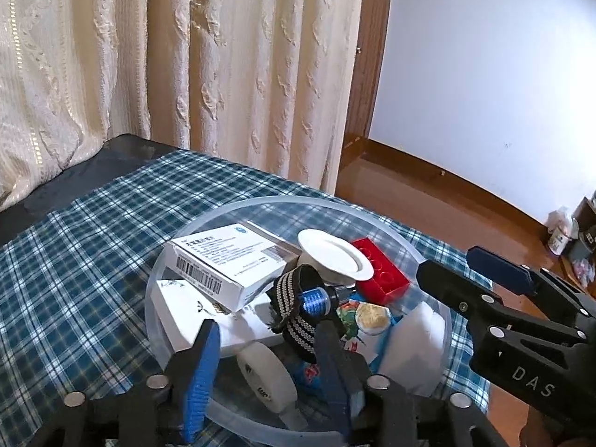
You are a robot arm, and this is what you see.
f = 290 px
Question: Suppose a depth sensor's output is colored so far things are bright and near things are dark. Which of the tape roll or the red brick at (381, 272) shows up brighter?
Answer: the red brick

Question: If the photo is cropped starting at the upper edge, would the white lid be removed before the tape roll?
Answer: yes

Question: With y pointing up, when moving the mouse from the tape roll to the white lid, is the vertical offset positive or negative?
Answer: positive

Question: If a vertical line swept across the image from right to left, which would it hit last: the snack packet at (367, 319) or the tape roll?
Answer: the tape roll

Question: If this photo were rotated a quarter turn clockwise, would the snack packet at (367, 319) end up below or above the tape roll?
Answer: below

